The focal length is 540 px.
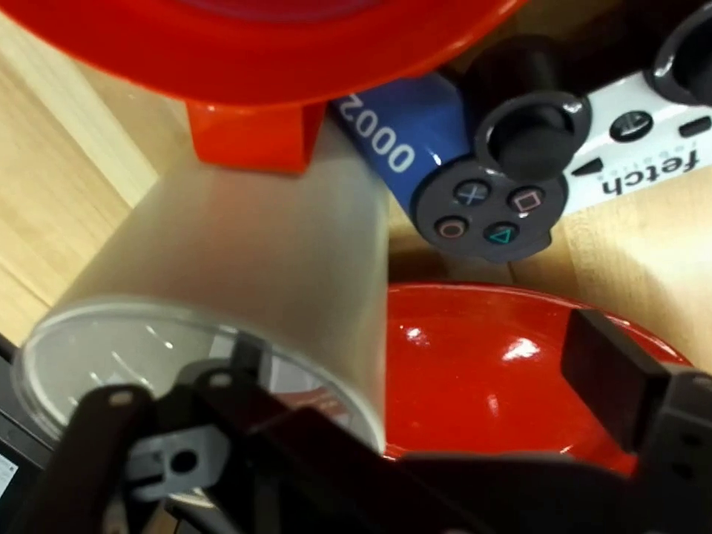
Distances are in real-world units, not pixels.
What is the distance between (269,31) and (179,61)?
25 mm

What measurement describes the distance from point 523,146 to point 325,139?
60 mm

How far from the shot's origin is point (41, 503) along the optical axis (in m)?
0.077

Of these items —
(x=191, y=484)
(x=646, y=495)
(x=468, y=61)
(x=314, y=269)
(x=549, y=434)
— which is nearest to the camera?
(x=646, y=495)

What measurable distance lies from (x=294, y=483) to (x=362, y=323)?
0.195 ft

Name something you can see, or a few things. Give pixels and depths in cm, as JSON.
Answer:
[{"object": "handle", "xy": [254, 136], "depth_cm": 14.1}, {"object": "plate", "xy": [466, 385], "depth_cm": 31.2}, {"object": "cup", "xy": [259, 245], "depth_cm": 13.2}]

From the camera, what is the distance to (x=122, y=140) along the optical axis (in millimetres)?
232

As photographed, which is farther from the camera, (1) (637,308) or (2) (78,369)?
(1) (637,308)

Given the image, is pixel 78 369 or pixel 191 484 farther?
pixel 78 369

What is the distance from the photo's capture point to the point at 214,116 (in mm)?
136

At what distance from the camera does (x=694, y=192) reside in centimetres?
21.2

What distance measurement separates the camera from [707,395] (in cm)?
11.5

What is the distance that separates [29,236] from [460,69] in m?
0.241

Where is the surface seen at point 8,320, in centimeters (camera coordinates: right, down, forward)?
(-23.1, 3.6, 34.7)

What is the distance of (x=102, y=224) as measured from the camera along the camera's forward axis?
0.885 ft

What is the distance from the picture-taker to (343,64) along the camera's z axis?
0.403 ft

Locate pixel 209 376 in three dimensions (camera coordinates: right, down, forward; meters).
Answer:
(-0.031, 0.023, 0.111)

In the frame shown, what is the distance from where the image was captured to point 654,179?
167 mm
